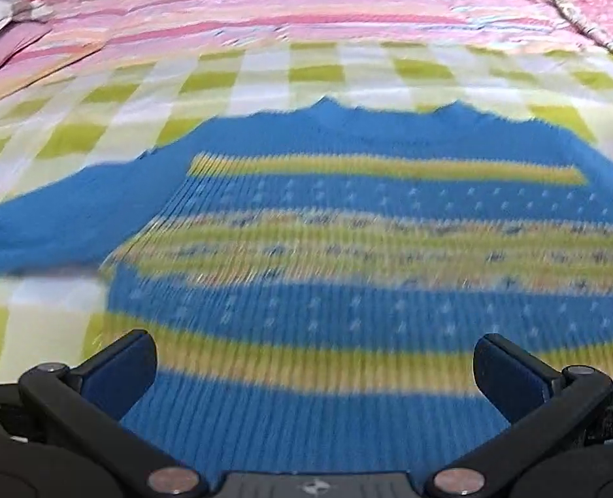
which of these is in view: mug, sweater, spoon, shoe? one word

Sweater

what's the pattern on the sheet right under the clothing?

It has a green and white check pattern.

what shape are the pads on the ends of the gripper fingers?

They're roughly rectangular with rounded corners.

What's the length of the vector from the green-and-white check sheet at <4, 134> to the spot at pixel <529, 116>? Round it.

~52 centimetres

